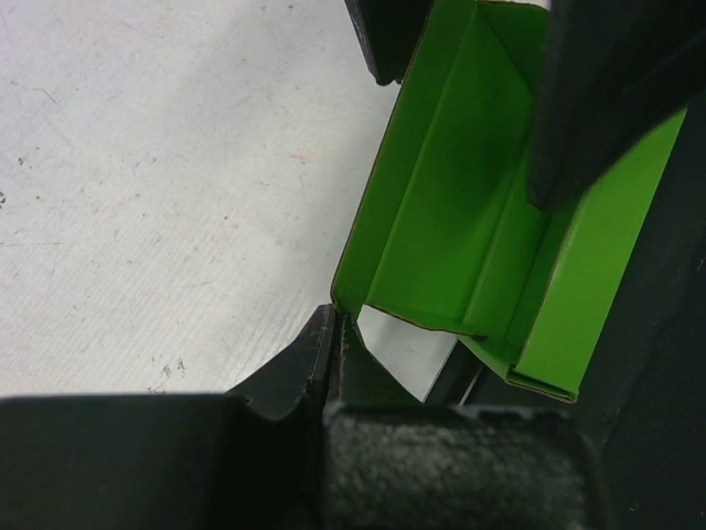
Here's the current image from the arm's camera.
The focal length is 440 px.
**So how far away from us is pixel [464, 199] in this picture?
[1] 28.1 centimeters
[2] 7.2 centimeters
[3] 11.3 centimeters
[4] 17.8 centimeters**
4

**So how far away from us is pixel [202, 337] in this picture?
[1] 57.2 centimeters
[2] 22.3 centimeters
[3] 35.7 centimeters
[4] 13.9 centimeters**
2

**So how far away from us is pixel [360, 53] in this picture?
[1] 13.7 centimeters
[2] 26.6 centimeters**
2

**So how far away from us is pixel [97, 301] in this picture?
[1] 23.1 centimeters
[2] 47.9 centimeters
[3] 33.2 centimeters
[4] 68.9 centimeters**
1

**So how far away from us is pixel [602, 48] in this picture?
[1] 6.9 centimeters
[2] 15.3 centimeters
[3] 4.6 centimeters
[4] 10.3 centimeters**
1

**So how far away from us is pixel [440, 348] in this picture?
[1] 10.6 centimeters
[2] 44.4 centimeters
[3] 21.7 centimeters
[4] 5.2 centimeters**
3

